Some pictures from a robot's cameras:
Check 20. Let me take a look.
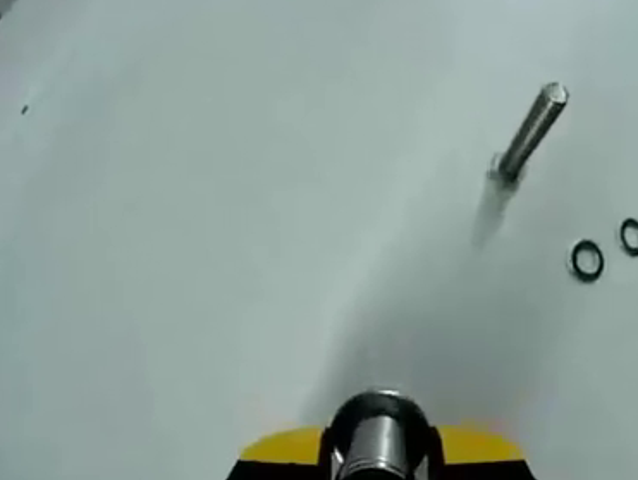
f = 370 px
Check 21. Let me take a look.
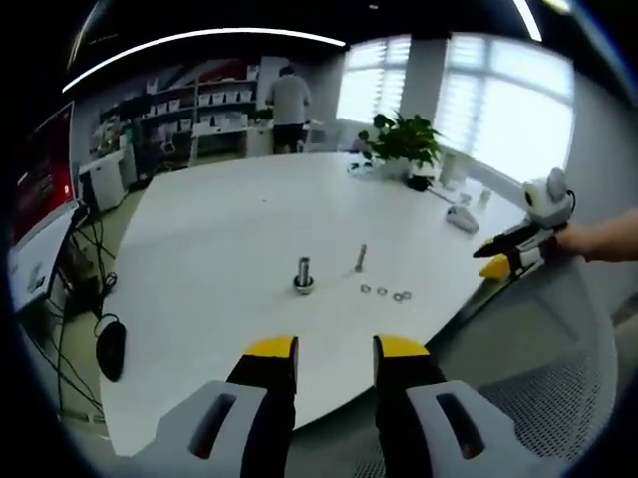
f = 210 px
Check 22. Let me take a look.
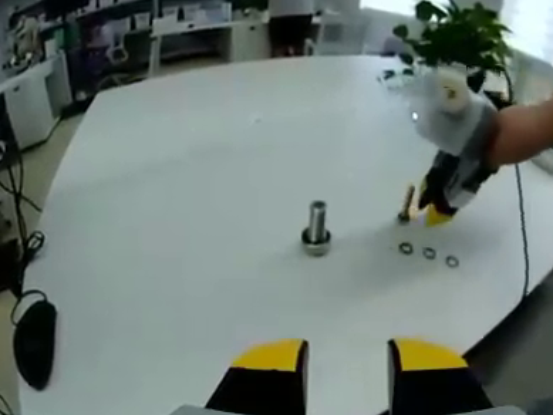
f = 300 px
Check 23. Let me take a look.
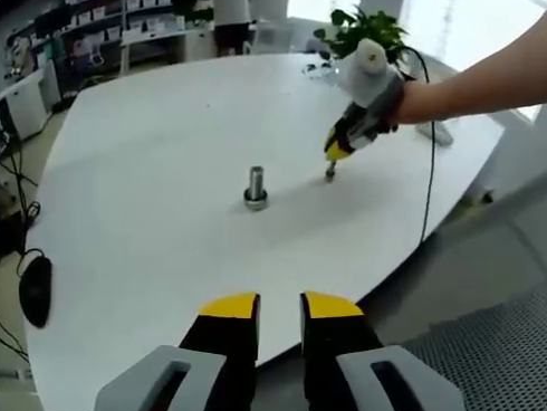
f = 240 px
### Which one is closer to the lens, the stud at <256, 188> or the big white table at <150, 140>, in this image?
stud

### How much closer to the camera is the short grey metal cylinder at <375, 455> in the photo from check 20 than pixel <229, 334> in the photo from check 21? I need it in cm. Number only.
19.3

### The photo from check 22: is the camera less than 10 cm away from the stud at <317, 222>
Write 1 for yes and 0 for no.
0

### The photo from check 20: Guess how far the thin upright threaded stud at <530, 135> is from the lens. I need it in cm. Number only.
10.8

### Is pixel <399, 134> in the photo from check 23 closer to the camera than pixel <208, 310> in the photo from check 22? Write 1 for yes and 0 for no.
0

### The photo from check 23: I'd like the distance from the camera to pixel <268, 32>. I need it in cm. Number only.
203.7

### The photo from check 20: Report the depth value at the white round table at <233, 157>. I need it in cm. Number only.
17.5

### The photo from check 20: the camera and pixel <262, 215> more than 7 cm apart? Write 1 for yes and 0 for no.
1

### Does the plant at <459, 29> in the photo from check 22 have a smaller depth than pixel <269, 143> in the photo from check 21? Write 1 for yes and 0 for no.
1

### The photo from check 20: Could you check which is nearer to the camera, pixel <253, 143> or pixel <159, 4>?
pixel <253, 143>

